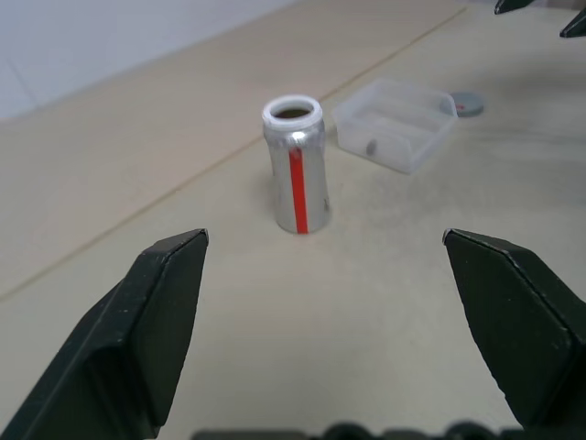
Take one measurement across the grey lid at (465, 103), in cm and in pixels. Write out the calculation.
Physical size ≈ 3.2 cm
Opposite edges: (455, 106), (482, 101)
Apparent size = √((482 − 455)² + (106 − 101)²) = 27 px
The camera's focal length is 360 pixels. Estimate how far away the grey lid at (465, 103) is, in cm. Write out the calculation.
Depth = focal length × physical size ÷ apparent size = 360 × 3.2 ÷ 27 = 42.7 cm
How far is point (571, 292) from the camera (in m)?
0.07
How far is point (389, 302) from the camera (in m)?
0.25
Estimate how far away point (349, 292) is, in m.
0.26
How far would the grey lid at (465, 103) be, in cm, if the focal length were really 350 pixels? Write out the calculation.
Depth = focal length × physical size ÷ apparent size = 350 × 3.2 ÷ 27 = 41.5 cm
